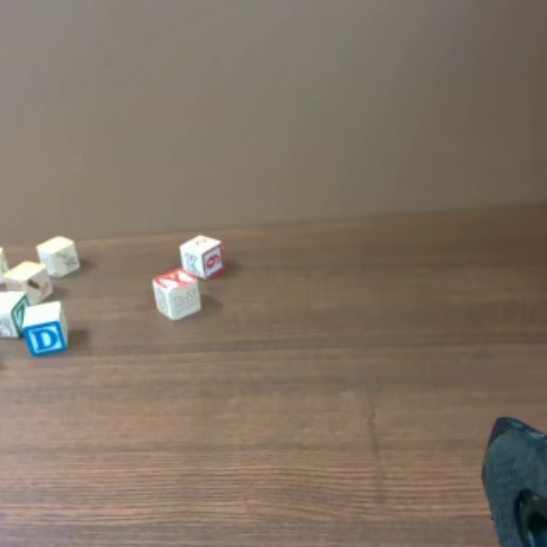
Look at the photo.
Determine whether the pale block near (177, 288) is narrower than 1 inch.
No.

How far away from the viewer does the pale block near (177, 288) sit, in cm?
About 46.4 centimeters from the camera.

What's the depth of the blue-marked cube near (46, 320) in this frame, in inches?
Looks like 17.2 inches.

